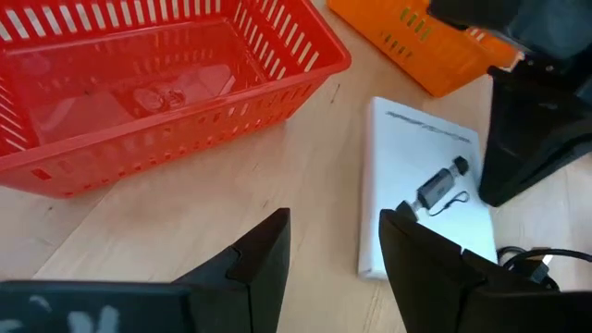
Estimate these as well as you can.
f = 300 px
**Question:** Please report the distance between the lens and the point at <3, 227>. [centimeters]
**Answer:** Approx. 11.8 cm

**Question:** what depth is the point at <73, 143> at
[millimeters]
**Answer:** Approx. 89 mm

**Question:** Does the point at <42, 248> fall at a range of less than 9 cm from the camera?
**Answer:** No

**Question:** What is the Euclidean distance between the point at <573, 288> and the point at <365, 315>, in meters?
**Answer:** Approx. 0.162 m

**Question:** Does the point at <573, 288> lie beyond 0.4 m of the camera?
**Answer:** No

